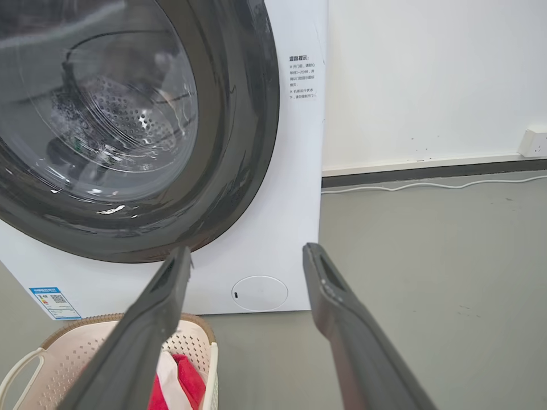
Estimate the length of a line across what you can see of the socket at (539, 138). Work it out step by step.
Physical span ≈ 11.1 cm
Edge pixels: (532, 157), (545, 125)
Span in pixels = √((545 - 532)² + (157 - 125)²) = 35 px
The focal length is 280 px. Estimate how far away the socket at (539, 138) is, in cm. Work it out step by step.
Distance = focal length · physical span / span in pixels = 280 · 11.1 / 35 = 88.8 cm
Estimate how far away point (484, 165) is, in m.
1.001
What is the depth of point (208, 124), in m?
0.338
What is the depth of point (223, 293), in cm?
57.3
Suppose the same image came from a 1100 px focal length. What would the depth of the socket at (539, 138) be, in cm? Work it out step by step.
Distance = focal length · physical span / span in pixels = 1100 · 11.1 / 35 = 348.9 cm
